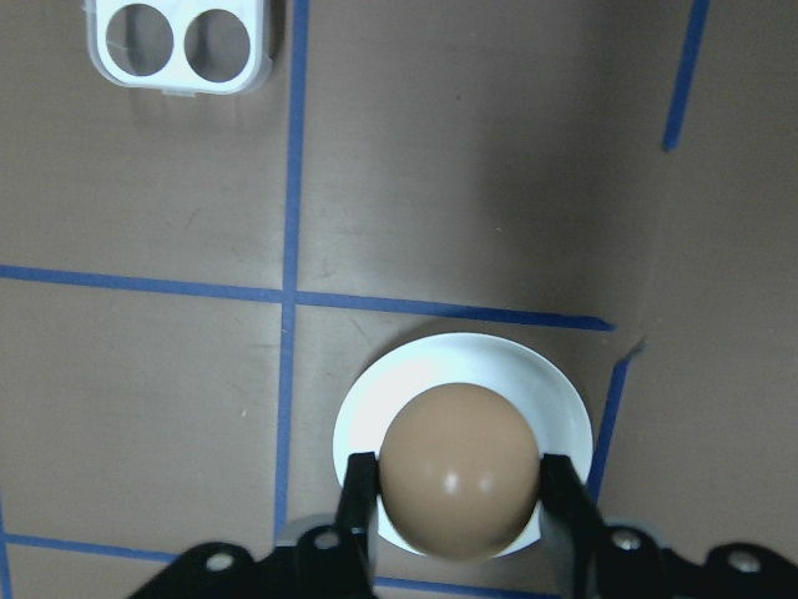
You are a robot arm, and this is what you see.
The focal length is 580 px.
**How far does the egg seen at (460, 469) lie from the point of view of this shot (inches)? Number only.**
5.3

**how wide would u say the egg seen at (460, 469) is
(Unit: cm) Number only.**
3.9

